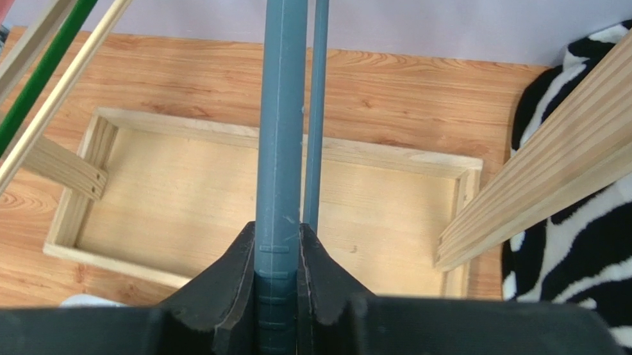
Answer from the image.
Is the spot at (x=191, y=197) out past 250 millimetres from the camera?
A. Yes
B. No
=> A.
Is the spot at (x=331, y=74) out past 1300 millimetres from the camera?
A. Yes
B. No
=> B.
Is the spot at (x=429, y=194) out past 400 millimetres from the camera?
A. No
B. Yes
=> B.
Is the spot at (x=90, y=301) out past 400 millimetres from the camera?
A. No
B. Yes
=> B.
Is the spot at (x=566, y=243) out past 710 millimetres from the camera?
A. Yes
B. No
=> B.
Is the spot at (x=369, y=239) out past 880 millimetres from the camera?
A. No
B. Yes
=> A.
